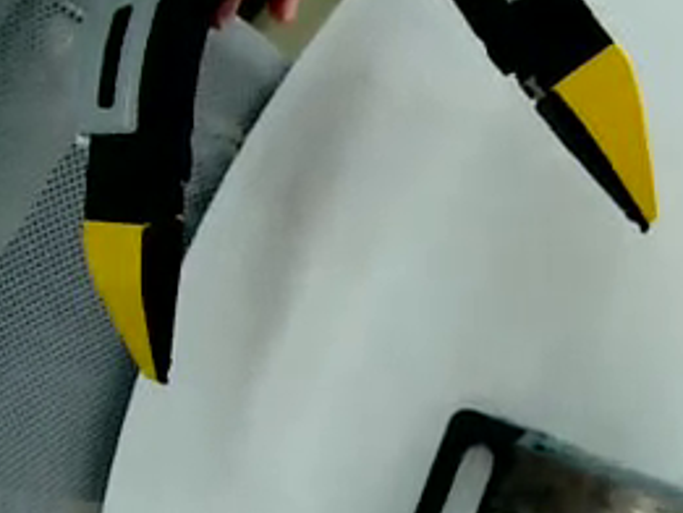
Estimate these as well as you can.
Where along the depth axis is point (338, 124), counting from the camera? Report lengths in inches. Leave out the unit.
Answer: 10
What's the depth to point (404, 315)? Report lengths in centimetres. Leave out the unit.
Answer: 22
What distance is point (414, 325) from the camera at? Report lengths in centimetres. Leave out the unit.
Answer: 21
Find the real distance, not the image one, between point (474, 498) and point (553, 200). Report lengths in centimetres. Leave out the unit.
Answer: 12
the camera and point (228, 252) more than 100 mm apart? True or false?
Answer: True.
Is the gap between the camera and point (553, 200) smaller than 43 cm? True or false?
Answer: True.
